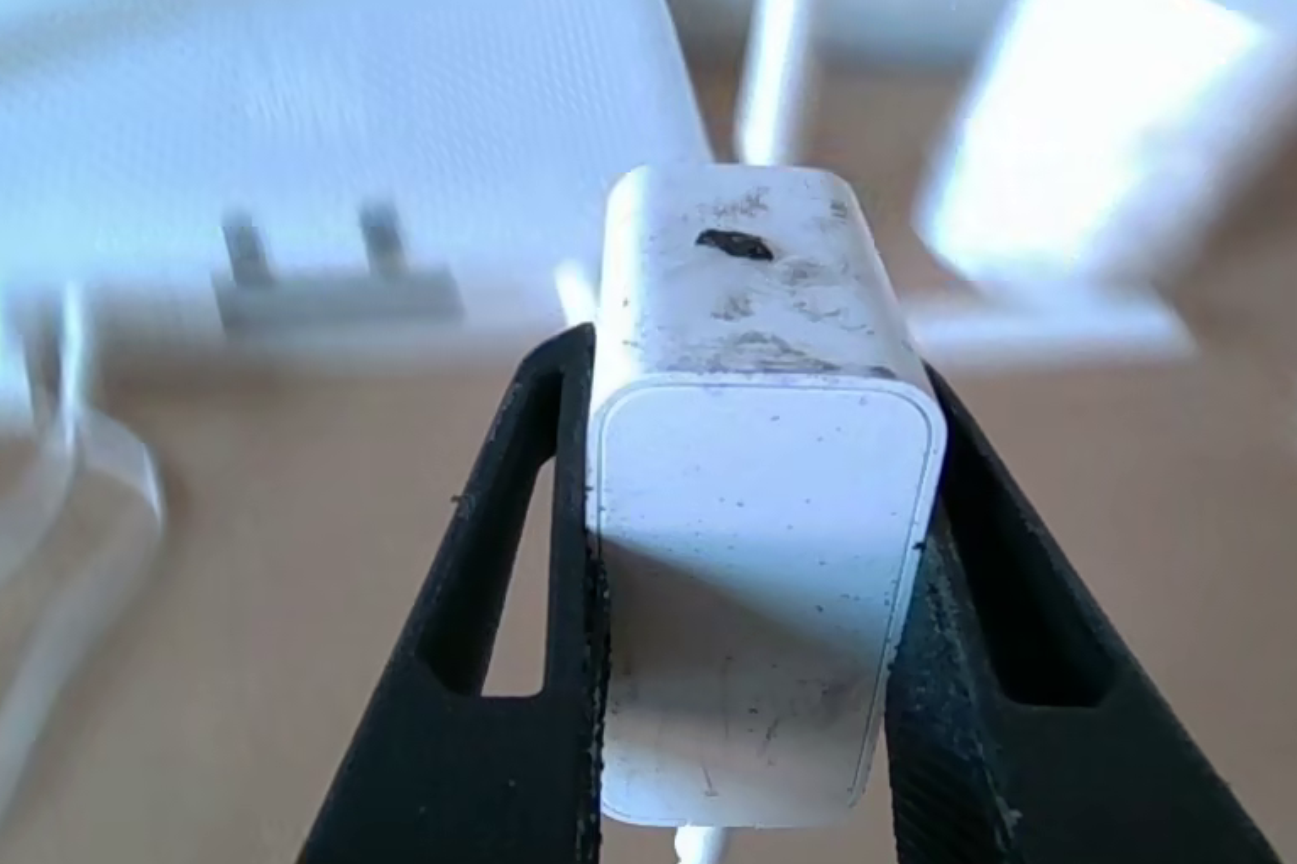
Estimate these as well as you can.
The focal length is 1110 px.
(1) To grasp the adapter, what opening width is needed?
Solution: 3 cm
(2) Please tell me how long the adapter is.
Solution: 7 cm
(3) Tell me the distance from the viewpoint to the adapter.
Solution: 10 cm
